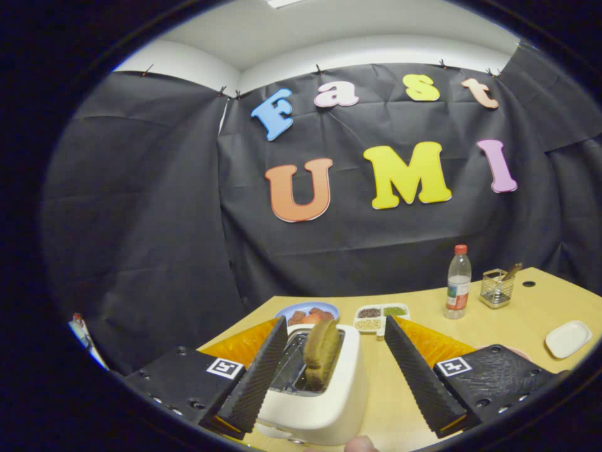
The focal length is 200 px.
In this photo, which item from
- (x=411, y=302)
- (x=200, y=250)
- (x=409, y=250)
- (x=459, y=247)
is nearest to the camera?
(x=459, y=247)

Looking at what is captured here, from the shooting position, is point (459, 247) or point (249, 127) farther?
point (249, 127)

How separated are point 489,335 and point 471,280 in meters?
0.568

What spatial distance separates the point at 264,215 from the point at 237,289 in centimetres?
46.9

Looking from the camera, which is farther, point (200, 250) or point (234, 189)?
point (234, 189)

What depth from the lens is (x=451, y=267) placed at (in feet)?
1.308

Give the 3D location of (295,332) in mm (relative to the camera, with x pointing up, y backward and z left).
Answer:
(-186, -271, 18)

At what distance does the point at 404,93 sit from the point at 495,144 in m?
0.575

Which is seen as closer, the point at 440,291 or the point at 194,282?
the point at 440,291

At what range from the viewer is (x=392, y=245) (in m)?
0.797

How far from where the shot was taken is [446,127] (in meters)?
0.677

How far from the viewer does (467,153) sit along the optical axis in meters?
0.646

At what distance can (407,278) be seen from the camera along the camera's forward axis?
0.772m

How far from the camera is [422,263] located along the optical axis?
747mm

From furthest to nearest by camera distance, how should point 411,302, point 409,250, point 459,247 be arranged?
1. point 409,250
2. point 411,302
3. point 459,247

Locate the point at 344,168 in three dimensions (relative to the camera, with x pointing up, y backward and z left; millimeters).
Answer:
(302, -873, -190)

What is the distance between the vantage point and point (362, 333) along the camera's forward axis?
45.7 cm

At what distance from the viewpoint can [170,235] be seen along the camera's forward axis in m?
0.753

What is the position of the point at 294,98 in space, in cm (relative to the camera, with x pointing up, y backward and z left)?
(84.7, -95.2, 8.7)

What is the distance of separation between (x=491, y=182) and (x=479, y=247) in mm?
368

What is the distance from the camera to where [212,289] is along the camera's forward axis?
0.871 m

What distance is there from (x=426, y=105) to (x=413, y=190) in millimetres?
568

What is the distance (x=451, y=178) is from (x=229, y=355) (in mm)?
987
